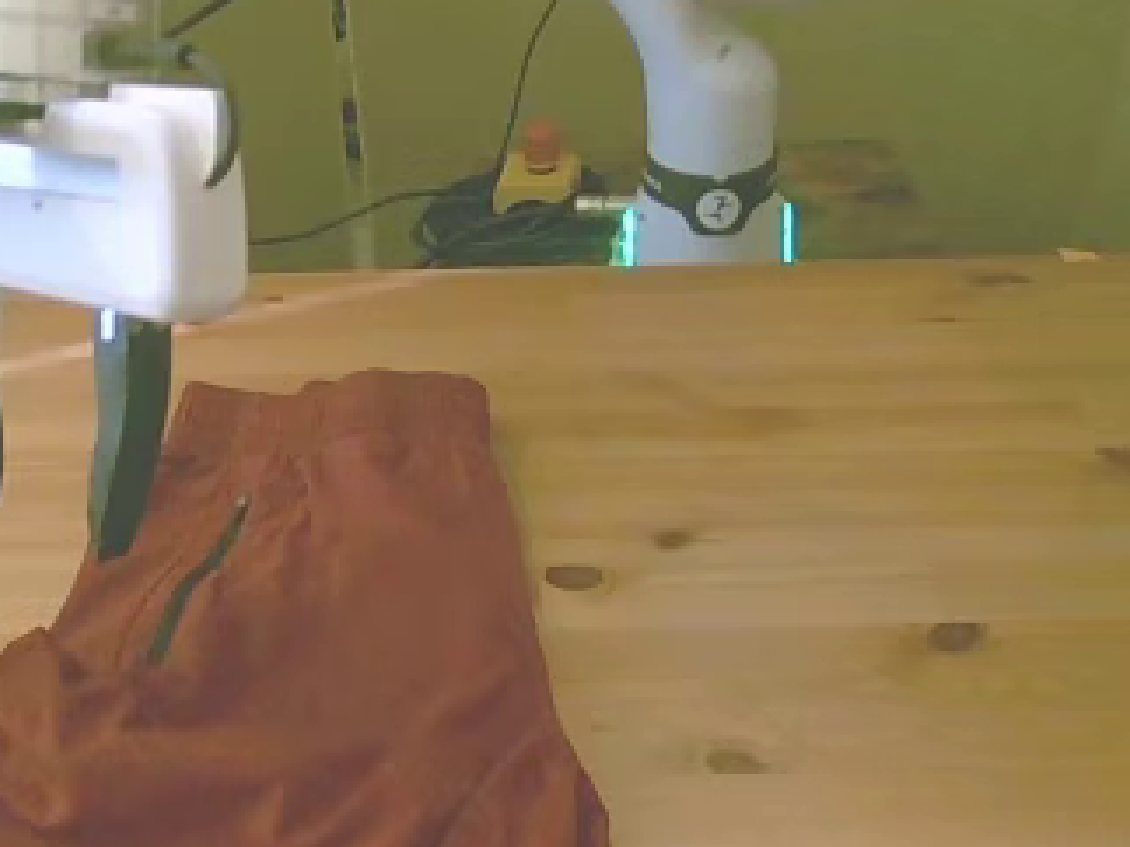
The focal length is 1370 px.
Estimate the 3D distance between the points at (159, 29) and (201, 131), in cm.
7.1
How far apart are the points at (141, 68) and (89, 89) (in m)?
0.020
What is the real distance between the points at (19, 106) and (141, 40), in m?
0.053
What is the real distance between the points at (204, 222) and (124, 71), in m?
0.068
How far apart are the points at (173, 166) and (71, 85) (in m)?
0.061
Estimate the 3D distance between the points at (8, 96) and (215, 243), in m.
0.098
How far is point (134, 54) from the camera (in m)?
0.480
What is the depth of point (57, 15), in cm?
47.7
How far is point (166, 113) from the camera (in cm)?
45.9
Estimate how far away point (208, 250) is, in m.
0.471
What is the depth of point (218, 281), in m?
0.476
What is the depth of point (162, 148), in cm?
46.0
